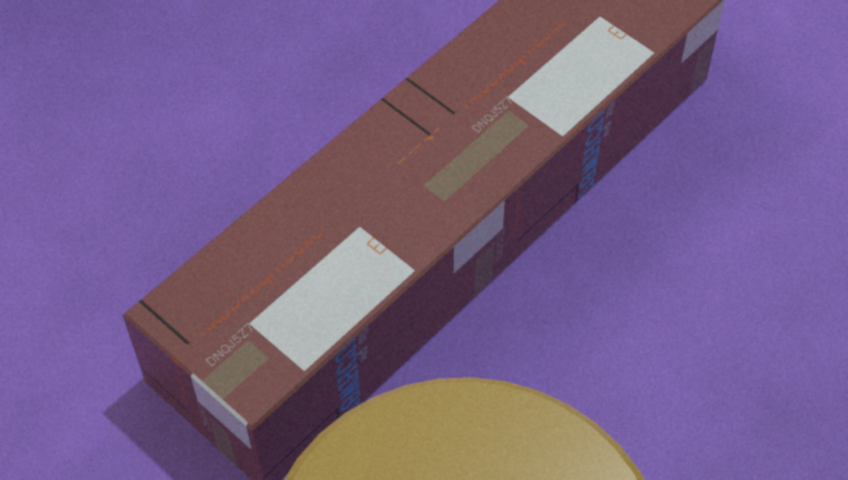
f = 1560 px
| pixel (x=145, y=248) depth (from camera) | 45.2 cm. |
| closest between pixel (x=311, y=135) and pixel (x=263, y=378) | Pixel (x=263, y=378). |
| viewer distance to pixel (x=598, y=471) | 29.1 cm. |
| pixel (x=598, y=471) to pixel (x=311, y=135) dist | 20.9 cm. |
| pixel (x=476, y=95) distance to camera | 43.3 cm. |
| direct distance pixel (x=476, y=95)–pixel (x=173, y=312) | 10.5 cm. |
